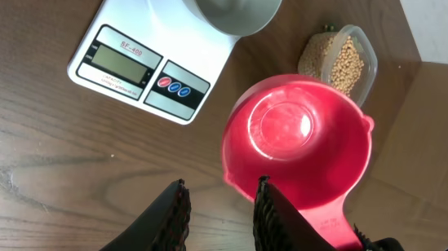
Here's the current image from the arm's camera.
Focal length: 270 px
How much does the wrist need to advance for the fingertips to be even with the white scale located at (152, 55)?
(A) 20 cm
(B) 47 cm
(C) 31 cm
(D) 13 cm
A
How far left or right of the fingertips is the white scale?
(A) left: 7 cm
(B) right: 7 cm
A
